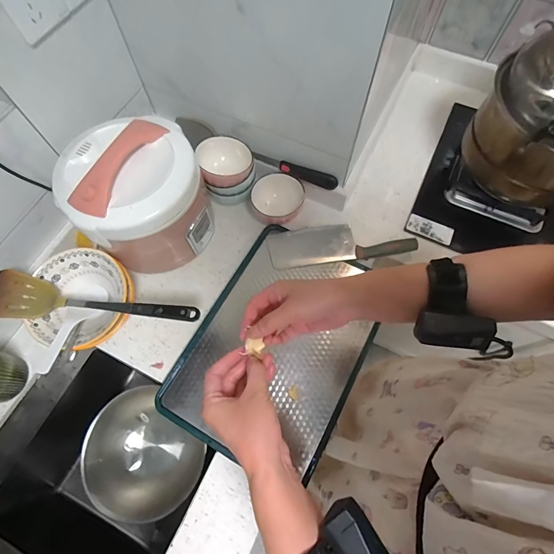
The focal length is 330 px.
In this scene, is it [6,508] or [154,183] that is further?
[6,508]

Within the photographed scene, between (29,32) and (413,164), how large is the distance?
0.758 meters

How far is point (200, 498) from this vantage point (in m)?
0.544

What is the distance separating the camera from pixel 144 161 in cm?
52.9

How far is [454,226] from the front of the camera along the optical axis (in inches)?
31.24

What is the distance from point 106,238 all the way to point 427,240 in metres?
0.621

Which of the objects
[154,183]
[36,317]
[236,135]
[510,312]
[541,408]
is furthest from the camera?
[236,135]

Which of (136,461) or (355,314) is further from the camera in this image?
(136,461)

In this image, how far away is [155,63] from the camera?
2.082 feet

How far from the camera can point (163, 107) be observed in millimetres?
747

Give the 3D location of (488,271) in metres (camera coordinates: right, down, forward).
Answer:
(0.217, -0.005, 0.342)

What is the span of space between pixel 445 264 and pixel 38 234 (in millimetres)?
680

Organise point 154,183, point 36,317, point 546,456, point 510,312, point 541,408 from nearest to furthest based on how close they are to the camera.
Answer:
point 546,456
point 541,408
point 510,312
point 154,183
point 36,317

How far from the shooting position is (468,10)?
78.6 centimetres

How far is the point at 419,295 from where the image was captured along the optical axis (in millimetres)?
365

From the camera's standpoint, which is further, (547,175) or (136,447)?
(136,447)

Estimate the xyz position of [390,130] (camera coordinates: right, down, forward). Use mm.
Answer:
(283, -365, 830)

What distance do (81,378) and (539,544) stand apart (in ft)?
2.854

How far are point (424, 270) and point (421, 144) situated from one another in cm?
60.0

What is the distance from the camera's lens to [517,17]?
744mm

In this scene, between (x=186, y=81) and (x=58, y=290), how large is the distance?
457 millimetres

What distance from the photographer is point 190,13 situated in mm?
526

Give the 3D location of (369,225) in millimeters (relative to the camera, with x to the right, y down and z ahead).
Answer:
(206, -116, 743)
